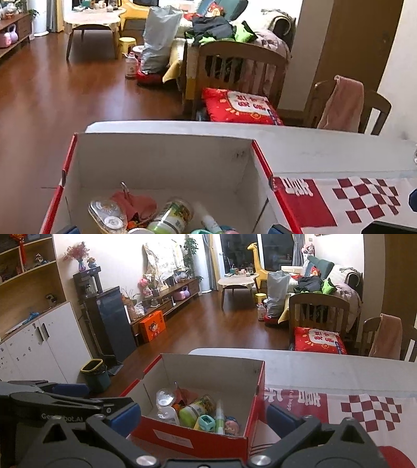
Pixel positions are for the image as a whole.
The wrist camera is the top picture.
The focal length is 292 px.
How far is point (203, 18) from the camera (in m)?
2.447
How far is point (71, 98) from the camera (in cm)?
234.8
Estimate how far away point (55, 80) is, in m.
2.624
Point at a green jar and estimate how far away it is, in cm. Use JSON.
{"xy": [172, 221], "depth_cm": 38.3}
